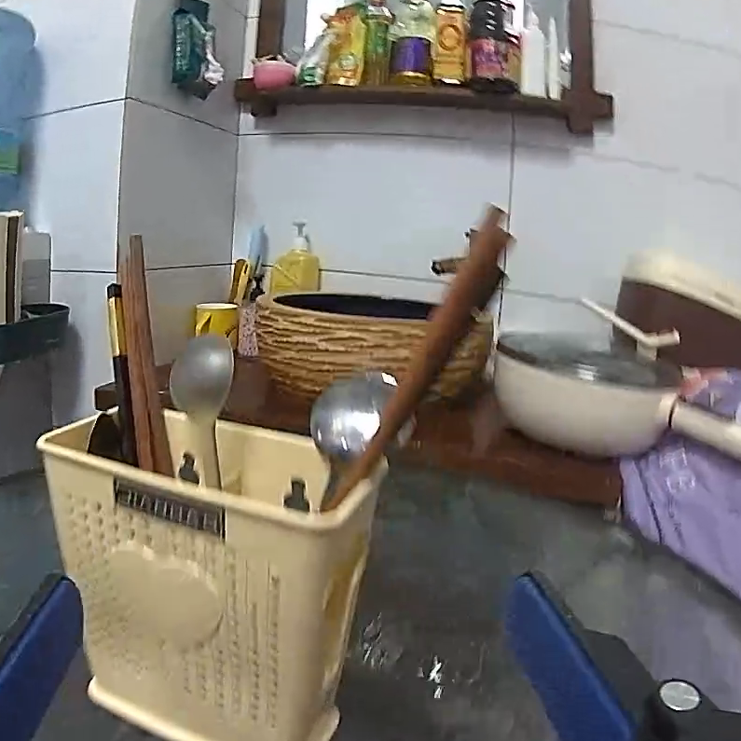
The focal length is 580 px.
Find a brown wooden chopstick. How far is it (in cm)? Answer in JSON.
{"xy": [475, 283], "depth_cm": 19.9}
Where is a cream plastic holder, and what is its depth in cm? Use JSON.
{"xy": [216, 598], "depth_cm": 21.4}
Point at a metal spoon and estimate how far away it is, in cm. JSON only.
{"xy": [200, 376], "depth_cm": 24.8}
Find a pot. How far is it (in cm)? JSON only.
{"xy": [569, 392], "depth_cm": 65.1}
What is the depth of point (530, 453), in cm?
70.6
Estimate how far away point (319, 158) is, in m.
1.128
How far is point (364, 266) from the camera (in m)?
1.154
